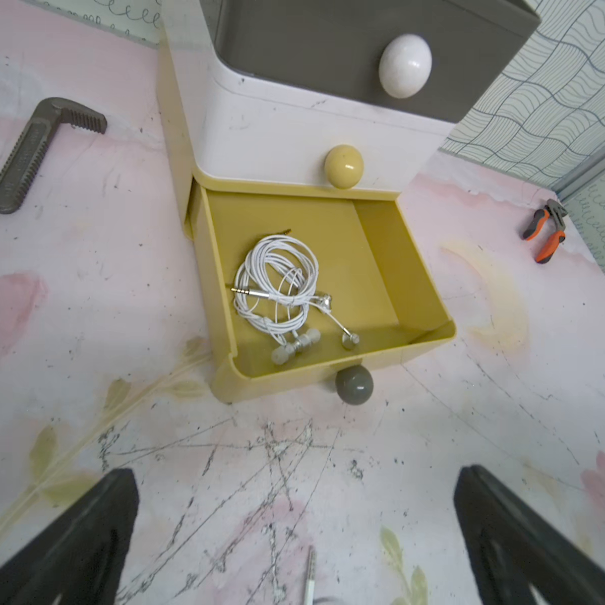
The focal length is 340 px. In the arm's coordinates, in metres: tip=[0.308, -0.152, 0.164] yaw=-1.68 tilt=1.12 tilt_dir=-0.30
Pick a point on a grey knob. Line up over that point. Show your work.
Grey knob: at (355, 383)
Going straight down, the gripper lands at: (208, 522)
Error right in the picture ≈ 0.088 m
Error up in the picture ≈ 0.081 m
Picture right, in the arm's axes = (cos(yaw), sin(yaw)) = (cos(-1.68), sin(-1.68)) = (-0.109, -0.994)
Picture up, in the arm's axes = (-sin(yaw), cos(yaw)) = (0.994, -0.109)
Move = error right * picture right + error up * picture up = 0.088 * (-0.109, -0.994) + 0.081 * (0.994, -0.109) = (0.071, -0.096) m
Target = tip + move = (0.308, -0.152) + (0.071, -0.096) = (0.379, -0.248) m
Distance to move = sqrt(0.071^2 + (-0.096)^2) = 0.119 m
Lined up already (within 0.02 m)? 0.119 >= 0.02, so no
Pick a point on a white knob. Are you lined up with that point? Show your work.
White knob: at (405, 61)
Going straight down, the gripper lands at: (208, 522)
Error right in the picture ≈ 0.046 m
Error up in the picture ≈ 0.188 m
Picture right, in the arm's axes = (cos(yaw), sin(yaw)) = (cos(-1.68), sin(-1.68)) = (-0.109, -0.994)
Picture up, in the arm's axes = (-sin(yaw), cos(yaw)) = (0.994, -0.109)
Move = error right * picture right + error up * picture up = 0.046 * (-0.109, -0.994) + 0.188 * (0.994, -0.109) = (0.182, -0.066) m
Target = tip + move = (0.308, -0.152) + (0.182, -0.066) = (0.490, -0.218) m
Distance to move = sqrt(0.182^2 + (-0.066)^2) = 0.194 m
Lined up (within 0.02 m)? 0.194 >= 0.02, so no
